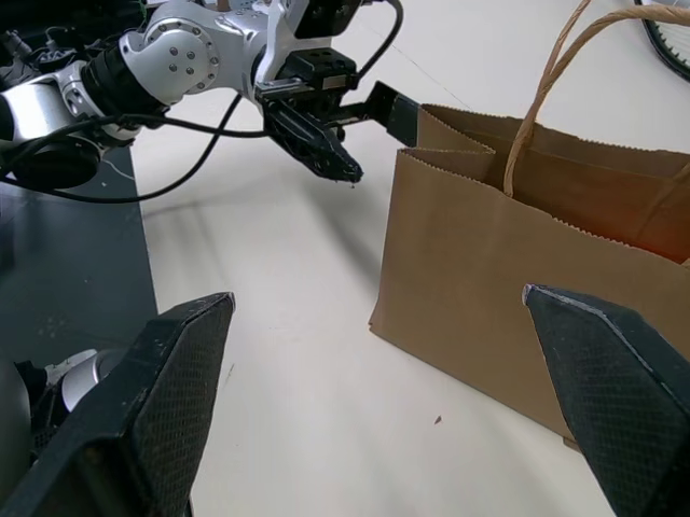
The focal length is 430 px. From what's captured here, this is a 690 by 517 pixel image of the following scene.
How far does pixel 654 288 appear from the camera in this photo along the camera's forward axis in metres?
0.168

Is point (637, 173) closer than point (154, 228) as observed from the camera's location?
Yes

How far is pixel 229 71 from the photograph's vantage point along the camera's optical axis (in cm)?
30.3

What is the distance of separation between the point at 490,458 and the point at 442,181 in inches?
6.77

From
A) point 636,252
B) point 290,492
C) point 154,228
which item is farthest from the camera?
point 154,228

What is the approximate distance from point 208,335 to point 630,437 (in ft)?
0.247

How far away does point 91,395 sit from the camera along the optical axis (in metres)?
0.061

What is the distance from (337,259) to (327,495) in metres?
0.174

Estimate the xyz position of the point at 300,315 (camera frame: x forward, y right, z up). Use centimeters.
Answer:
(32.2, -3.0, -4.3)

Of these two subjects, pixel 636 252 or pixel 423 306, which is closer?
pixel 636 252

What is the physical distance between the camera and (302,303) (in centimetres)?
32.8

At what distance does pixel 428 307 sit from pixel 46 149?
0.295 metres

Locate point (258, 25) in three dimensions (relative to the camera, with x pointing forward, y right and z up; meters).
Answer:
(0.287, -0.056, 0.159)

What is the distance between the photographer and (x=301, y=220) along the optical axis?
37.8 cm

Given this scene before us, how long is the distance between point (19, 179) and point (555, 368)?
0.379 m

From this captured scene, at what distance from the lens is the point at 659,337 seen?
0.070 meters

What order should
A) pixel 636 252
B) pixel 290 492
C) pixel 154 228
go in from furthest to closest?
pixel 154 228 > pixel 290 492 > pixel 636 252

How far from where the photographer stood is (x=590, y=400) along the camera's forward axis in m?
0.078

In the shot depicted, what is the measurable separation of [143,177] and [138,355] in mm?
402

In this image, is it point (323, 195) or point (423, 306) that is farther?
point (323, 195)

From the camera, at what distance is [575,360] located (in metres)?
0.083

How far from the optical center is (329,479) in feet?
0.812

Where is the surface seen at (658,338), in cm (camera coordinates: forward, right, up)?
(6.9, 5.2, -1.3)
